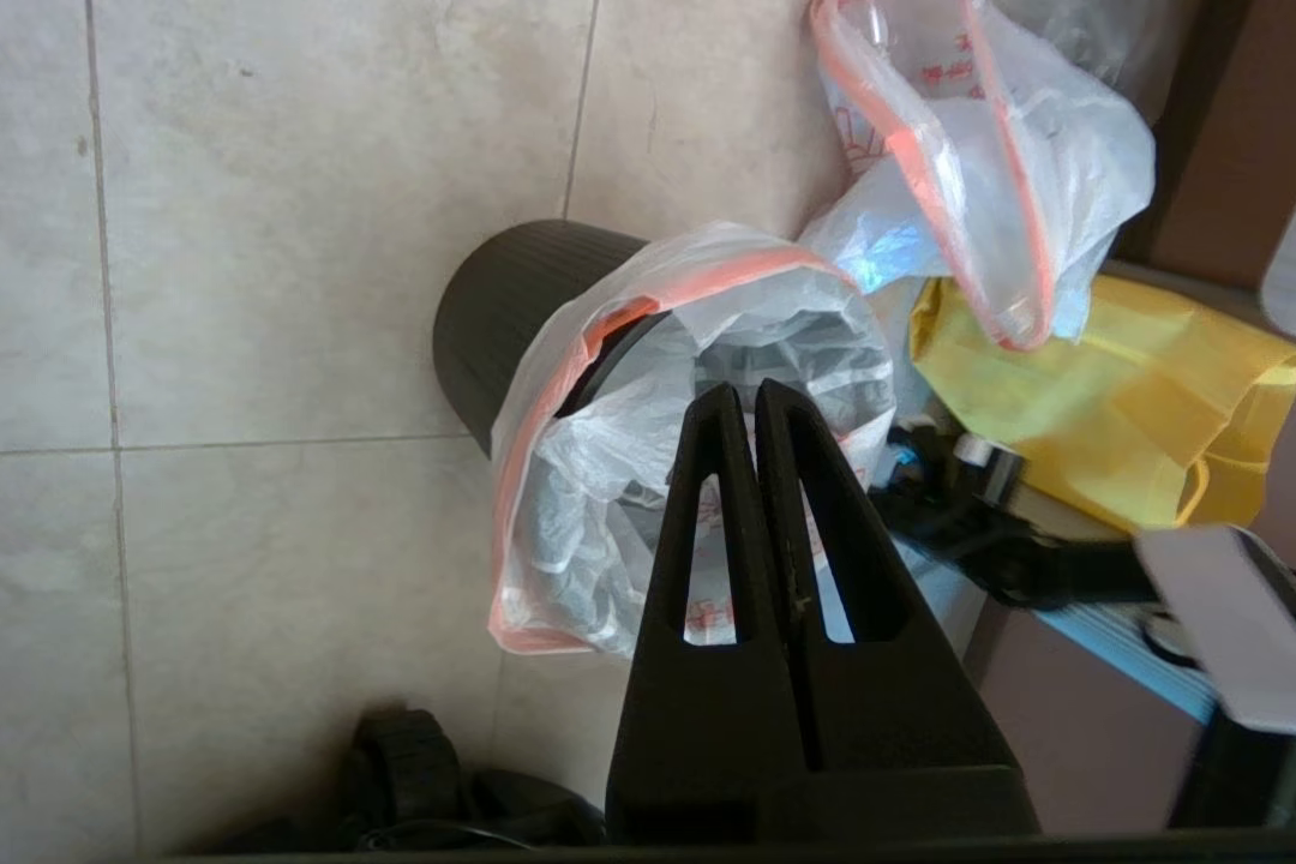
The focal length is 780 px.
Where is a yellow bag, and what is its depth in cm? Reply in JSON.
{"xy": [1140, 412], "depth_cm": 72.9}
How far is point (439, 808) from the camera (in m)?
0.629
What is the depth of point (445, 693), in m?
0.755
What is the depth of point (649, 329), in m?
0.389
